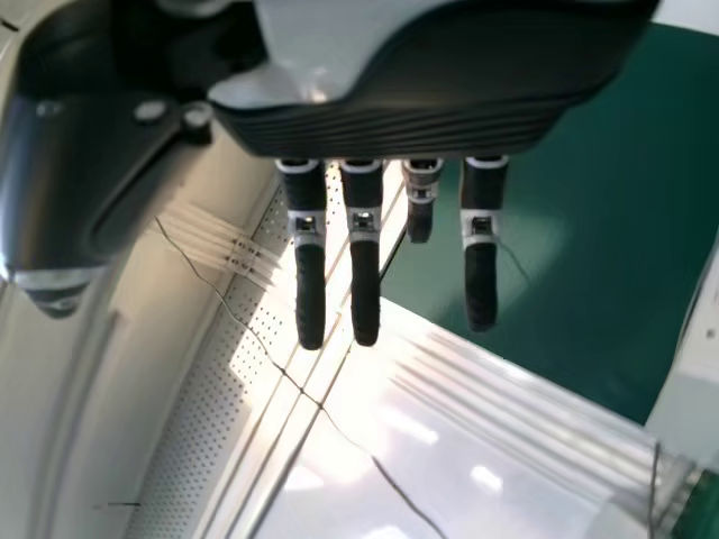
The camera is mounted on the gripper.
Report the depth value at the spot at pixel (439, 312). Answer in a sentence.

The spot at pixel (439, 312) sits about 65.9cm away.

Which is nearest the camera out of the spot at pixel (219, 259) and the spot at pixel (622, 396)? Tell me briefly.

Should be the spot at pixel (622, 396).

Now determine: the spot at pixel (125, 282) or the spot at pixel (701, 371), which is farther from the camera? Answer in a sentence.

The more distant is the spot at pixel (125, 282).

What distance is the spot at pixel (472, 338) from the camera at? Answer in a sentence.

The spot at pixel (472, 338) sits about 61.9cm away.

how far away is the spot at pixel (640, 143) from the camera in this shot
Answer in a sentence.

Its depth is about 55.4cm.

